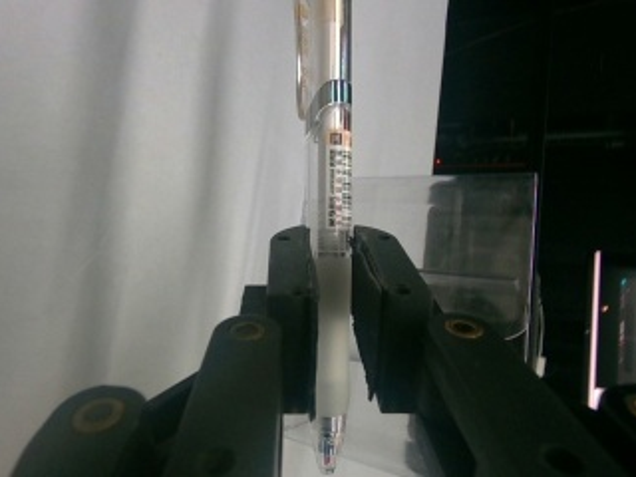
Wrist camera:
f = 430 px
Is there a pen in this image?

Yes.

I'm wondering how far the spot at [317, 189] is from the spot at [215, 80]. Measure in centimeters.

9.1

